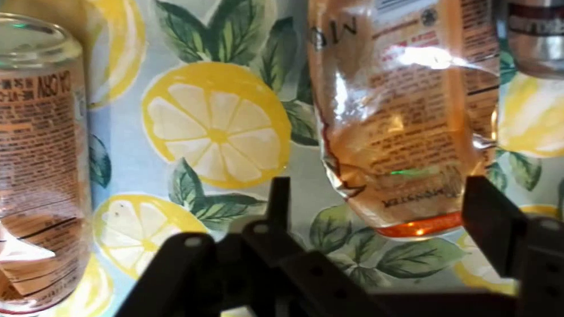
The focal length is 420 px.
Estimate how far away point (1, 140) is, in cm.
17.5
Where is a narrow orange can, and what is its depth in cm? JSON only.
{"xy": [10, 56], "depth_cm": 16.3}
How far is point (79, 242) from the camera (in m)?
0.231
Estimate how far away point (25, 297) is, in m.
0.218
